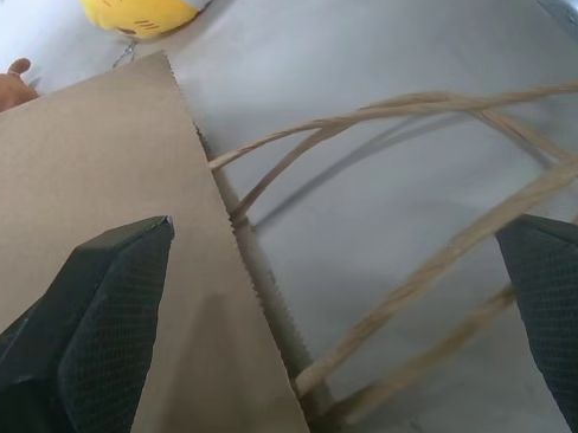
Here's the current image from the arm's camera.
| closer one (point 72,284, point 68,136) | Point 72,284. |
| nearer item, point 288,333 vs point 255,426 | Point 255,426. |
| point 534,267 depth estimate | 9 cm. |
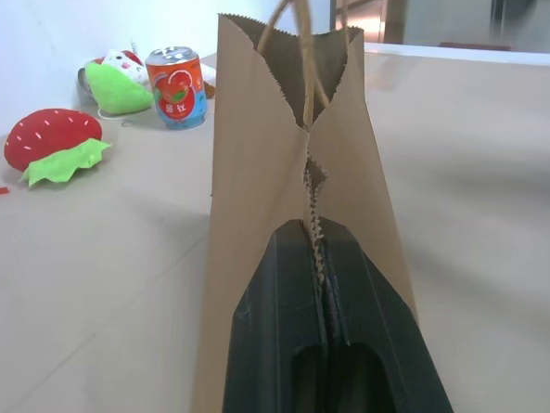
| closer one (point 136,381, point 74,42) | Point 136,381. |
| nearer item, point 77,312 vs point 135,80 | Point 77,312. |
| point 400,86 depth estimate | 55 cm. |
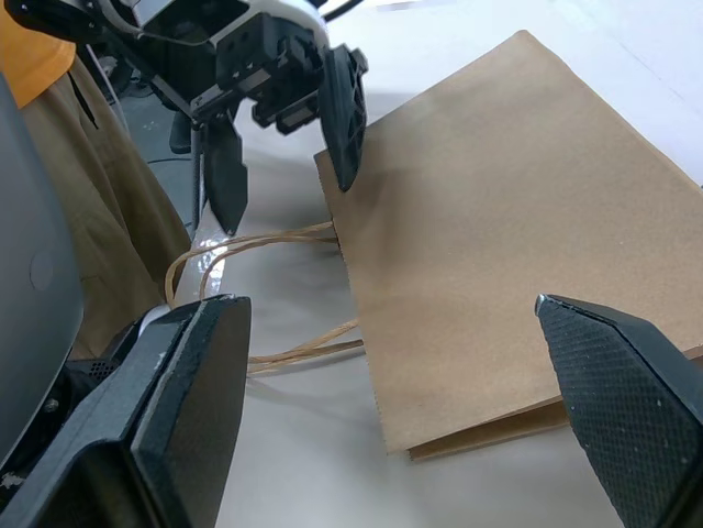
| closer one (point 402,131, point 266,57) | Point 266,57. |
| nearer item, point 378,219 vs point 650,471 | Point 650,471. |
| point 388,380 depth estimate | 16 cm. |
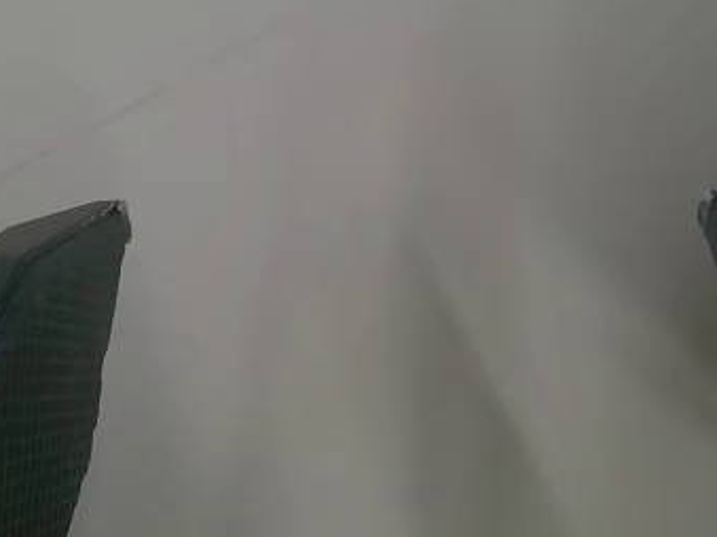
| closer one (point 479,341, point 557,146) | Point 479,341. |
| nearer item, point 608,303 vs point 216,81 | Point 608,303. |
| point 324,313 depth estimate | 17 cm. |
